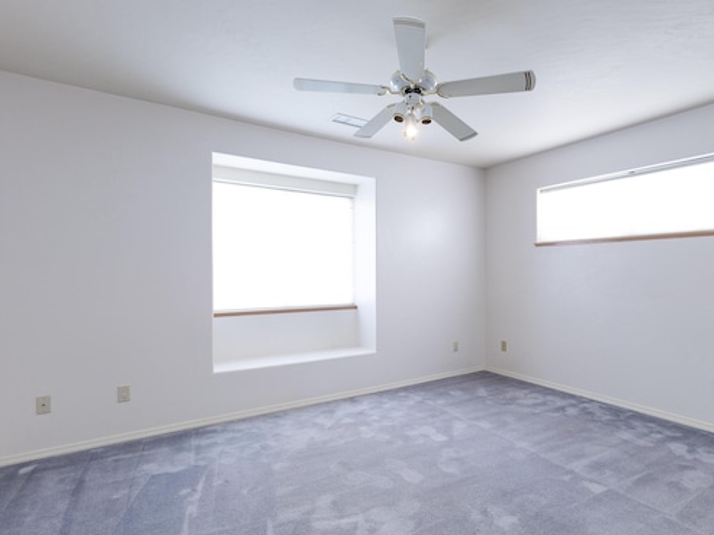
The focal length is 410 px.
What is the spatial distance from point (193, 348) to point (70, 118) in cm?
181

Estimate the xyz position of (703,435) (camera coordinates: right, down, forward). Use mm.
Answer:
(2532, 1231, 2731)

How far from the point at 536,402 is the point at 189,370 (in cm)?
299

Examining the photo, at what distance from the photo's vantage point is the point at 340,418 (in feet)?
11.1

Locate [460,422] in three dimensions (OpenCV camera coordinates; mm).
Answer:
(838, 1237, 3173)

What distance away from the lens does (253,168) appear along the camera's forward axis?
4005 mm

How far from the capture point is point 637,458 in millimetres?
2425

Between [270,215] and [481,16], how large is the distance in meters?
2.77

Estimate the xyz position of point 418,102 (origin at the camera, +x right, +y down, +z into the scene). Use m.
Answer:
(0.35, -0.92, 2.27)

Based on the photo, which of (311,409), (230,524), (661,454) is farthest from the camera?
(311,409)

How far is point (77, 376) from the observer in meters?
3.00

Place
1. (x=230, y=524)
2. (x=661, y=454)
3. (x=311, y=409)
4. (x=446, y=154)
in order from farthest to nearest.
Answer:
(x=446, y=154) > (x=311, y=409) > (x=661, y=454) > (x=230, y=524)

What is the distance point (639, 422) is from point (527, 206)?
2348mm

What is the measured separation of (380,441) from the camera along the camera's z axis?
114 inches

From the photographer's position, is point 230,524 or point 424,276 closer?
point 230,524

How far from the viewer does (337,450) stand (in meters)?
2.77

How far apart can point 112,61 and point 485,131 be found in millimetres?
2748

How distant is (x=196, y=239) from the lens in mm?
3413

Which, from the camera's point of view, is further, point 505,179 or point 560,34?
point 505,179

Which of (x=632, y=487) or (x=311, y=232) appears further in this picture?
(x=311, y=232)

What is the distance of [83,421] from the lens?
3.00 meters

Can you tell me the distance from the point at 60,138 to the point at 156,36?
117 cm

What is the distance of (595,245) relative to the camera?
12.2ft
